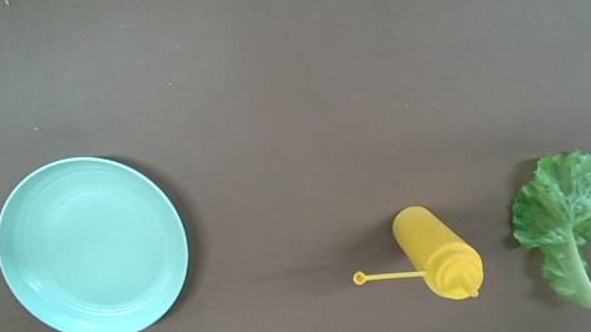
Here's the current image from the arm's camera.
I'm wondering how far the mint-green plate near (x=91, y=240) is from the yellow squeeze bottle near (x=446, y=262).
~368 millimetres.
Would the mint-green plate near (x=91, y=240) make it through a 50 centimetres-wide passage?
Yep.
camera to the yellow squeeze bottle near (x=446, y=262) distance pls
~384 millimetres.
